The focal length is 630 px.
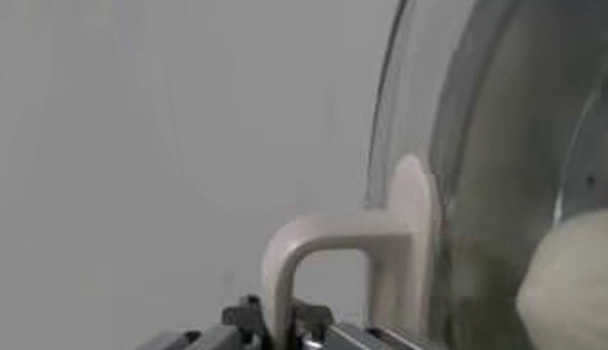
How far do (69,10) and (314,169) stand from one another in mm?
253

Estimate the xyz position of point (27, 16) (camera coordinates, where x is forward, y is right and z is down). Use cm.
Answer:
(51.7, -23.7, -13.6)

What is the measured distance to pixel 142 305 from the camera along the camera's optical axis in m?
0.557

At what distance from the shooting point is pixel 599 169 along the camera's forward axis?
1.034ft

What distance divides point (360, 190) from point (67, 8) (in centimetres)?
30.1

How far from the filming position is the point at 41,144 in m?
0.530

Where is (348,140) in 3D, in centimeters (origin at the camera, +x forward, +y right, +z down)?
(56.7, 3.8, -3.0)

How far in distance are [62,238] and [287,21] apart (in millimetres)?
275

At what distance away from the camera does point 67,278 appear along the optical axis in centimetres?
54.5

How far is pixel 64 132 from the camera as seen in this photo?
0.532 metres

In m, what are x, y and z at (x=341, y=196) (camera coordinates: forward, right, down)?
(0.571, 0.032, 0.019)

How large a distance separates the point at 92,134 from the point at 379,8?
0.897 feet

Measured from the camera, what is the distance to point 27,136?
52.8cm

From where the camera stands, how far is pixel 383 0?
21.94 inches

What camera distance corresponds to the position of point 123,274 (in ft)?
1.810

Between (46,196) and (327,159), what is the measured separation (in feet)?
0.822

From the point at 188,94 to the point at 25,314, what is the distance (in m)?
0.245

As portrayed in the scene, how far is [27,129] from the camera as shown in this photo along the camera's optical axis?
527 millimetres
